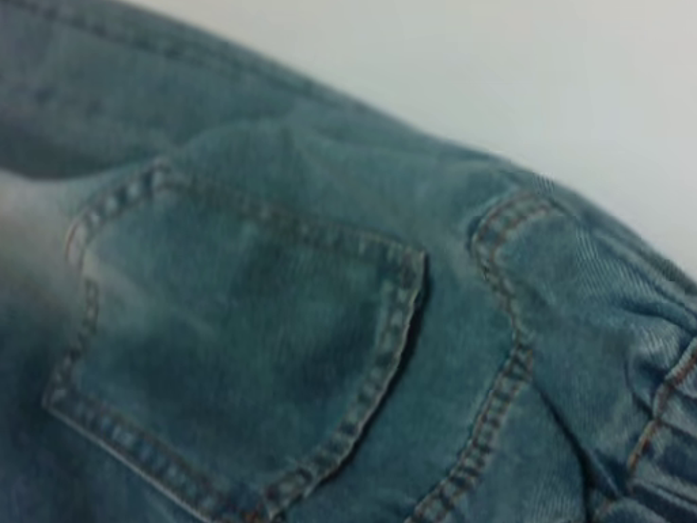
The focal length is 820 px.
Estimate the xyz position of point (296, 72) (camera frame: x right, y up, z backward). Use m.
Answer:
(-0.021, 0.079, -0.347)

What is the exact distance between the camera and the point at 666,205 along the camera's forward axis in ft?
0.897

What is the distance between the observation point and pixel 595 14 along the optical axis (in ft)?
1.053

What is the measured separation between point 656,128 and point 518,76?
0.057 meters

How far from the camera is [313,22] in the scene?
36.3 cm

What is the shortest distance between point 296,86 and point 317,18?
40 mm

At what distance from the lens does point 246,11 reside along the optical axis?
378 mm

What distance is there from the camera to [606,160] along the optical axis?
0.944 feet

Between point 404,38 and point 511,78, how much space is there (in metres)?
0.052

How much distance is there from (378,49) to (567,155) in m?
0.097

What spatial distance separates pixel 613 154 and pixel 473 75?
0.066 m

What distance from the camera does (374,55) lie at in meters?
0.344

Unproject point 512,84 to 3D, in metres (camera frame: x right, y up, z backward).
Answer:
(0.063, 0.067, -0.316)

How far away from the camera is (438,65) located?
1.086ft

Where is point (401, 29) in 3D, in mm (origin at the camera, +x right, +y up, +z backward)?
(22, 97, -346)

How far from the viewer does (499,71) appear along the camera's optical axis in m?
0.321

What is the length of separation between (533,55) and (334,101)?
0.080 metres

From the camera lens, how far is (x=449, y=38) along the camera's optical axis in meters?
0.336
